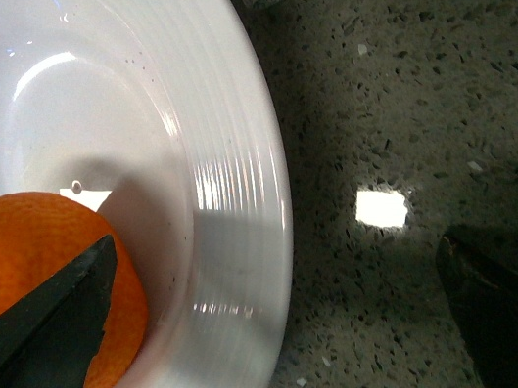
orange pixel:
(2, 281)
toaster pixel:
not found
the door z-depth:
not in view
